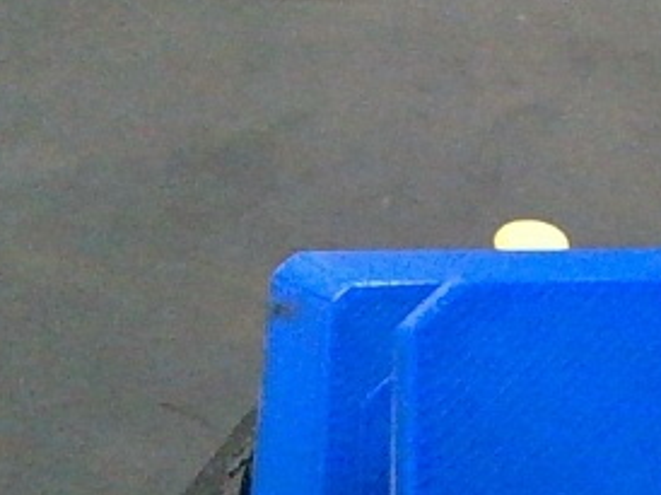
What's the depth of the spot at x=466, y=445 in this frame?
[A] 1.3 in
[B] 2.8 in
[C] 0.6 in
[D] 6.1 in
B
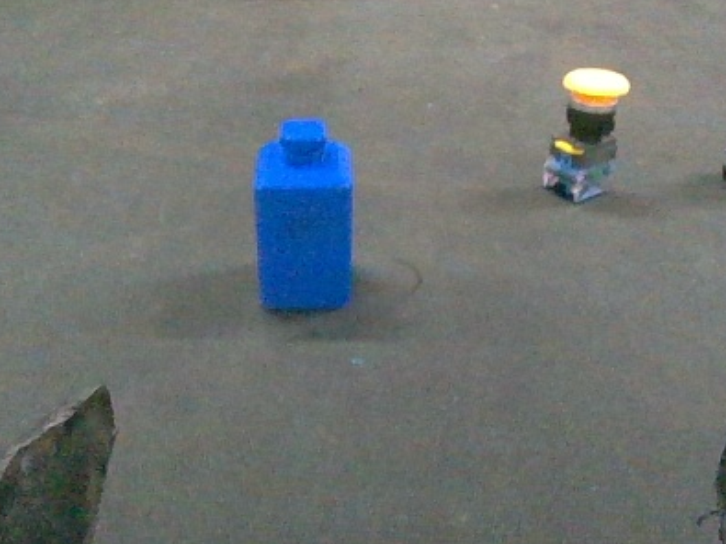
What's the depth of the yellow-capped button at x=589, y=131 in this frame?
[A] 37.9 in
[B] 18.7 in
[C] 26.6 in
B
